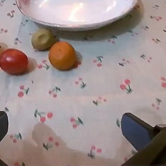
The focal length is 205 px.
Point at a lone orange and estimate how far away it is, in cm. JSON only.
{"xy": [62, 55], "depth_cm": 22.5}
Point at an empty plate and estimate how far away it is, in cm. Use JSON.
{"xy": [131, 3], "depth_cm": 26.4}
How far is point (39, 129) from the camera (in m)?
0.19
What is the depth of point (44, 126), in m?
0.19
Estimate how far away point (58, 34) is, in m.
0.28
